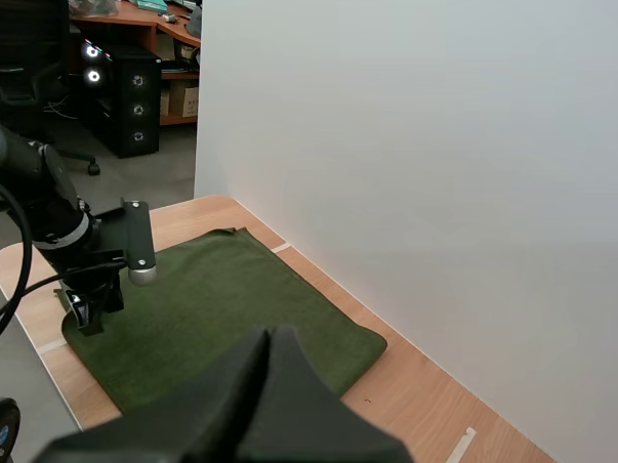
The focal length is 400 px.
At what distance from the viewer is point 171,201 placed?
211.9cm

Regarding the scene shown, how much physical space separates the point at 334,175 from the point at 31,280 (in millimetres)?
487

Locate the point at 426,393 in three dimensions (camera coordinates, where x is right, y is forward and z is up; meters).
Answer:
(0.176, 0.584, -0.243)

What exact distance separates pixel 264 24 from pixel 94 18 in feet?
6.03

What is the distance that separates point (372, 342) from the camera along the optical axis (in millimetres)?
628

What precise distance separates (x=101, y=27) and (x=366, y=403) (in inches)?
100.85

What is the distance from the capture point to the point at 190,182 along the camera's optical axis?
7.589 ft

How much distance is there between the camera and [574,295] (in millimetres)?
467

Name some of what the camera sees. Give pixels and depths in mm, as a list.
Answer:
- towel (234,294): 650 mm

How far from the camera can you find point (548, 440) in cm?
54.2

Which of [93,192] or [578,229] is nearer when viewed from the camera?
[578,229]

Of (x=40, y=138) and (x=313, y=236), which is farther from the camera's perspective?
(x=40, y=138)

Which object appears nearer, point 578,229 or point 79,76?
point 578,229

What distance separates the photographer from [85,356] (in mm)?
504

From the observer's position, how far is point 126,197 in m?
2.03

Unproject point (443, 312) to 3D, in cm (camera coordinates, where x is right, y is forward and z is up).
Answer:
(20.6, 60.3, -12.5)

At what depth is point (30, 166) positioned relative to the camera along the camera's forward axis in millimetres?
361

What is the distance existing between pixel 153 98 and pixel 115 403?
2136 mm
